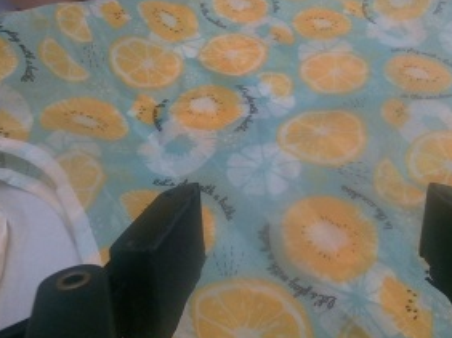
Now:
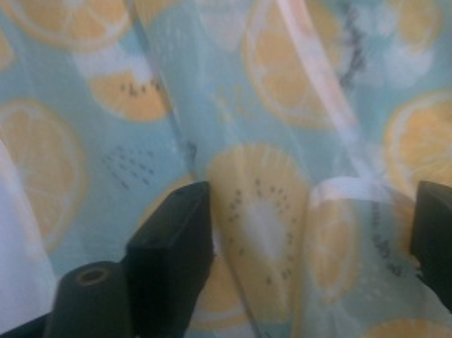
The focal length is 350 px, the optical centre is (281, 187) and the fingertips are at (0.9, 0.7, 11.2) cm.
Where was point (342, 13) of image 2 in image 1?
[239, 89]
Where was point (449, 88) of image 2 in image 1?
[308, 109]
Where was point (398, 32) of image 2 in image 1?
[273, 93]
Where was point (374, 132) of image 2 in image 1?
[270, 137]
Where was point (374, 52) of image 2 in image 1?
[261, 103]
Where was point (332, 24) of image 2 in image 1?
[235, 96]
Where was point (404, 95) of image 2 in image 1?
[283, 118]
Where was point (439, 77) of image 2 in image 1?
[301, 106]
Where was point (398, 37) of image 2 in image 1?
[273, 95]
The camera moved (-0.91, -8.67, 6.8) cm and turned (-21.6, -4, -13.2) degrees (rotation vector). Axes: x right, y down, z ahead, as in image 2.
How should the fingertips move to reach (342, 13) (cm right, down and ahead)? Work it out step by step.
Match in image 1: (239, 89)
Lens distortion: small
With the camera's turn undone = (239, 89) rotated by (21.6, 4, 13.2) degrees = (303, -83)
Parallax in y = -83 - 13 = -96 px
Pixels from centre = -83 - 187 = -270 px
Depth = (focal length * move down - pixels from centre * move ahead) / parallax = (350 * (-8.67) - (-270) * 6.8) / (-96) = (-3034.5 - (-1836)) / (-96) = -1198.5 / (-96) = 12.5 cm
Right of the camera = (x - centre x) * depth / focal length = (342 - 281) * 12.5 / 350 = 2.2 cm
Down from the camera = (y - centre y) * depth / focal length = (13 - 187) * 12.5 / 350 = -6.2 cm
From the fingertips = (right, down, depth) - fingertips = (2.2, -6.2, 12.5) - (0.9, 0.7, 11.2) = (1.3, -6.9, 1.3) cm
Is that point where the fingertips would close? no
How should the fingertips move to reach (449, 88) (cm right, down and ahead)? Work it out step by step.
Match in image 1: (308, 109)
Lens distortion: small
With the camera's turn undone = (308, 109) rotated by (21.6, 4, 13.2) degrees = (377, -37)
Parallax in y = -37 - 88 = -125 px
Pixels from centre = -37 - 187 = -224 px
Depth = (focal length * move down - pixels from centre * move ahead) / parallax = (350 * (-8.67) - (-224) * 6.8) / (-125) = (-3034.5 - (-1523.2)) / (-125) = -1511.3 / (-125) = 12.1 cm
Right of the camera = (x - centre x) * depth / focal length = (449 - 281) * 12.1 / 350 = 5.8 cm
Down from the camera = (y - centre y) * depth / focal length = (88 - 187) * 12.1 / 350 = -3.4 cm
From the fingertips = (right, down, depth) - fingertips = (5.8, -3.4, 12.1) - (0.9, 0.7, 11.2) = (4.9, -4.1, 0.9) cm
Is that point where the fingertips would close? no
